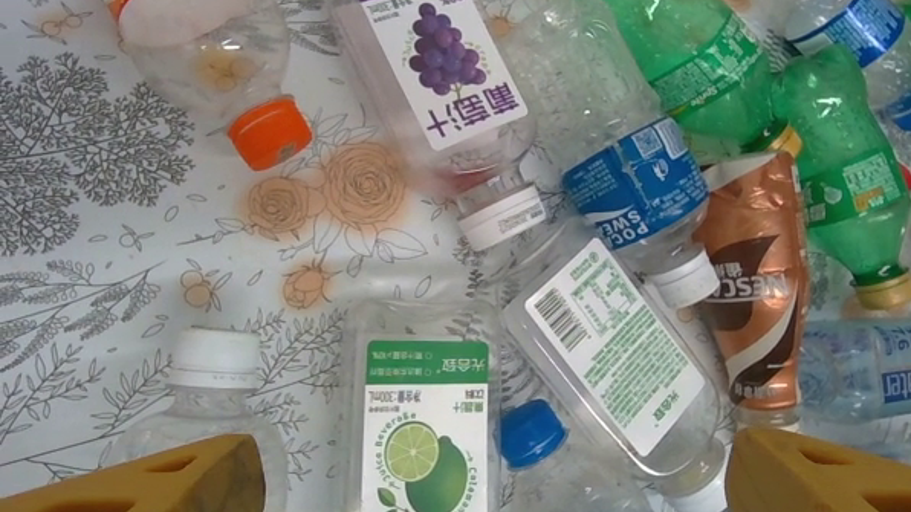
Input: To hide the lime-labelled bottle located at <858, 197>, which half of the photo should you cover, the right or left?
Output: right
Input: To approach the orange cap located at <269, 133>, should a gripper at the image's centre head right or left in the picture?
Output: left
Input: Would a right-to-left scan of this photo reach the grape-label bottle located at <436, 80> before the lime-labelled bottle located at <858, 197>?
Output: no
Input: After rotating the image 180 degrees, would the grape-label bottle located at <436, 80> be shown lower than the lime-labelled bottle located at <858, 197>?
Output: yes
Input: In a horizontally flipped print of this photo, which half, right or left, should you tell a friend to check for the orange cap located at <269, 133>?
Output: right
